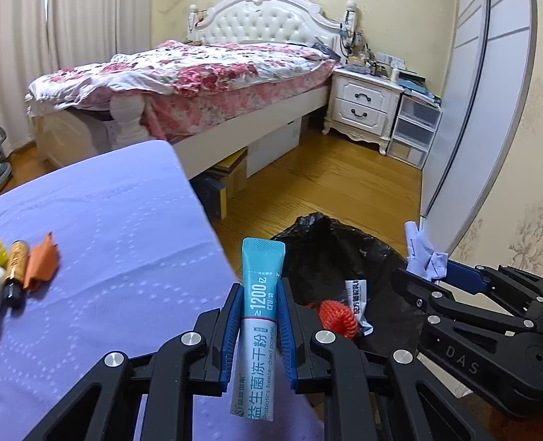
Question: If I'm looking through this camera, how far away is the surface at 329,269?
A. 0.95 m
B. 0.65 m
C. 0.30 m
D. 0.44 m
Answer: D

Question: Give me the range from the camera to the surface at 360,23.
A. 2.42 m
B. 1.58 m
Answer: B

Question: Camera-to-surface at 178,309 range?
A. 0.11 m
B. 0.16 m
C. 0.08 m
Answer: B

